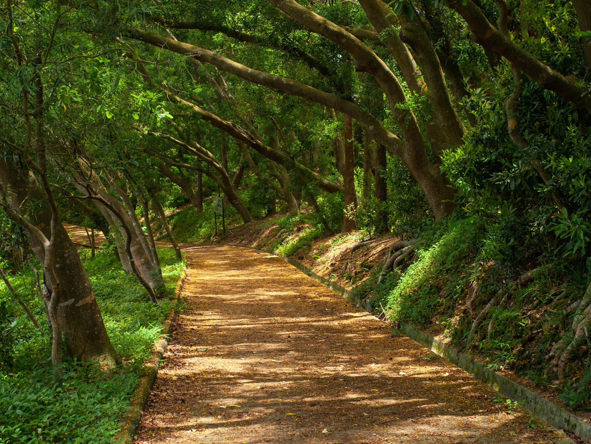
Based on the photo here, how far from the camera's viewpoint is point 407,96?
10.2 metres

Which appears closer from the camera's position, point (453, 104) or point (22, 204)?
point (22, 204)

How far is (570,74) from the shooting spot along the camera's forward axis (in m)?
5.88

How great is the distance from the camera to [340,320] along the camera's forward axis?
9.15 meters

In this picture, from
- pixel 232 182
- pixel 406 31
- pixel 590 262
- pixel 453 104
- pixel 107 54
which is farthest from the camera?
pixel 232 182

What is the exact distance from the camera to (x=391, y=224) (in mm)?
12856

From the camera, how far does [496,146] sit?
661cm

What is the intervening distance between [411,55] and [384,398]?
28.2ft

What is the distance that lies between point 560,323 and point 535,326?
0.36 m

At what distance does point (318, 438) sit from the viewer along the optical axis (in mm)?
4310

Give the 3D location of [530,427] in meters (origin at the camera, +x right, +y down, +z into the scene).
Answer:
(2.09, 1.82, 4.38)

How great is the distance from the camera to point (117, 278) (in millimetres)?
13258

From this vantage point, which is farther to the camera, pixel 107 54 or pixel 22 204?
pixel 107 54

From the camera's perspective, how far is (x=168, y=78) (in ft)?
42.8

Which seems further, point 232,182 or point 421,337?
point 232,182

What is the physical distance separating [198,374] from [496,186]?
15.0 ft

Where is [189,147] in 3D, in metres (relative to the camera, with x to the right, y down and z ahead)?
(-4.81, -3.41, 22.63)

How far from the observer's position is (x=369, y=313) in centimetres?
958

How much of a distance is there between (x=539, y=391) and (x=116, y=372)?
14.6 ft

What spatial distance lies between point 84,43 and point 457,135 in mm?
6885

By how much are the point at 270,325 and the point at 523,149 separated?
520 centimetres

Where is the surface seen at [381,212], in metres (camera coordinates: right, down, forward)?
(2.30, -0.26, 13.23)

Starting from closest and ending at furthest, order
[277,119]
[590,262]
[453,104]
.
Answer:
[590,262], [453,104], [277,119]
